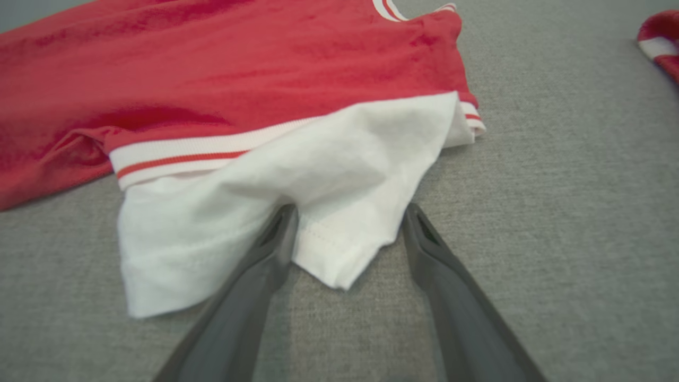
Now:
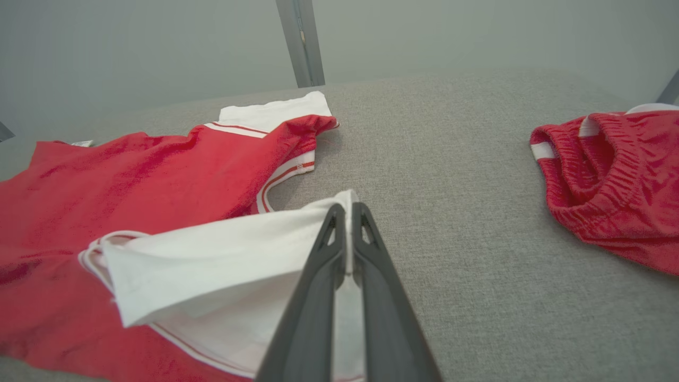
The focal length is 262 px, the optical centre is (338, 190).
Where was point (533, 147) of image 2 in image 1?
[644, 44]
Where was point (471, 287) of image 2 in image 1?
[626, 214]
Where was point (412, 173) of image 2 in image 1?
[494, 66]
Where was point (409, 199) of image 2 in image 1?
[500, 97]
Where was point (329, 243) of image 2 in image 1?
on the gripper
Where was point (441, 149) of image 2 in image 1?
[524, 41]
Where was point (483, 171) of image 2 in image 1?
[590, 67]
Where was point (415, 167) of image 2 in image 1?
[495, 59]
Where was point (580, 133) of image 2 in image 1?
out of view
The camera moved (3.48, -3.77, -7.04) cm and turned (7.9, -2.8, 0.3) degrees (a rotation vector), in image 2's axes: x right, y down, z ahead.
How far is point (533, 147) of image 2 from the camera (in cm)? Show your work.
In image 1: (644, 44)
Lens distortion: too large to triangulate
Estimated depth: about 23.0 cm
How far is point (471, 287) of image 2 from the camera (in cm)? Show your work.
In image 1: (626, 214)
Lens distortion: too large to triangulate
Estimated depth: about 15.9 cm
